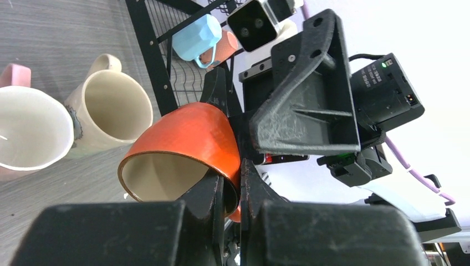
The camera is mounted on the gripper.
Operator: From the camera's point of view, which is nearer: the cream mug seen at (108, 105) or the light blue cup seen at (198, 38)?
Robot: The cream mug.
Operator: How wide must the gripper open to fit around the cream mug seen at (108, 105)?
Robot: My estimate is 9.3 cm.
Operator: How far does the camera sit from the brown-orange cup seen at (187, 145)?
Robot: 10.5 cm from the camera.
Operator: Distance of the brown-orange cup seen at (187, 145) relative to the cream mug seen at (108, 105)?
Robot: Close to 28.8 cm.
